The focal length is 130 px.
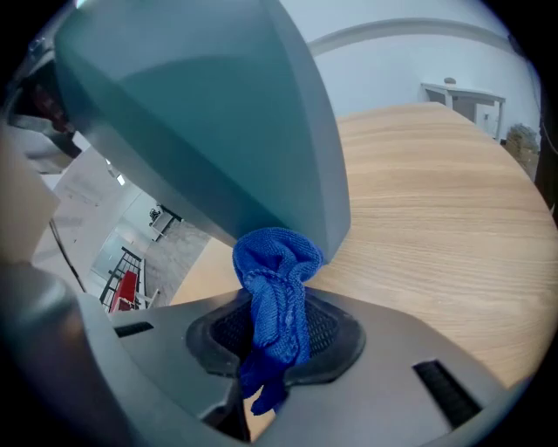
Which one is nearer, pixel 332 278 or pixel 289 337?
pixel 289 337

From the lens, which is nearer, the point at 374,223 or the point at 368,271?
the point at 368,271

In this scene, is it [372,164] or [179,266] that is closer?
[372,164]

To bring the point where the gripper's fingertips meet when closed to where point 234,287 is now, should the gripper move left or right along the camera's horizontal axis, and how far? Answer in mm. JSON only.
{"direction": "left", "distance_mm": 74}

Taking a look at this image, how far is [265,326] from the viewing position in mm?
66

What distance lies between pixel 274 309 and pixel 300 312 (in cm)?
1.7

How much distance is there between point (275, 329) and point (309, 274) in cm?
4.6

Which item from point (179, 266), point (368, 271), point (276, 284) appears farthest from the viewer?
point (179, 266)

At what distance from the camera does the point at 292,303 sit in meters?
0.076

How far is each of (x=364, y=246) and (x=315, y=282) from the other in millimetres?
79

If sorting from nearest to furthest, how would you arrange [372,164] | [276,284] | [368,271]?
[276,284]
[368,271]
[372,164]

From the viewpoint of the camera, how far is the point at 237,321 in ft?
0.220

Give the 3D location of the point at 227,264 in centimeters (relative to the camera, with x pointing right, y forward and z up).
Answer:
(-11.3, 28.6, -9.8)

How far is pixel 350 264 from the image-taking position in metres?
0.151

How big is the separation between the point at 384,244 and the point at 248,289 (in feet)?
0.544

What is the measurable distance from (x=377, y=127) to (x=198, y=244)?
9.456 feet

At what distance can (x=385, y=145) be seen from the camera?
0.244 metres

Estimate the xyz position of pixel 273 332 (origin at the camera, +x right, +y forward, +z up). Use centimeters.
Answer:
(-0.2, 6.4, -6.4)

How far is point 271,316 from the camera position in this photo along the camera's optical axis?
2.73 inches

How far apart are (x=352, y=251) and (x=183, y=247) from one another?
339.8 centimetres

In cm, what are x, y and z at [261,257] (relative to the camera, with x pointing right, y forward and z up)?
(-1.2, 9.8, -2.6)

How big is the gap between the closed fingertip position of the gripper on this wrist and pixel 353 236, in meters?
0.134

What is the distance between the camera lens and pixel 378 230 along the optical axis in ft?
0.501

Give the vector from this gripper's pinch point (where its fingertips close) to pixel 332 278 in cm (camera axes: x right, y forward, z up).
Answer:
(7.8, 4.8, -1.8)

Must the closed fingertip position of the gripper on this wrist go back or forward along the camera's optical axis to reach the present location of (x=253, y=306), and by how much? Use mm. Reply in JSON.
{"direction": "back", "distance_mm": 29}

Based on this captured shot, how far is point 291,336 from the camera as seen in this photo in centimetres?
6.3

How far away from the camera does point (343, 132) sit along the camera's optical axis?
0.408 metres
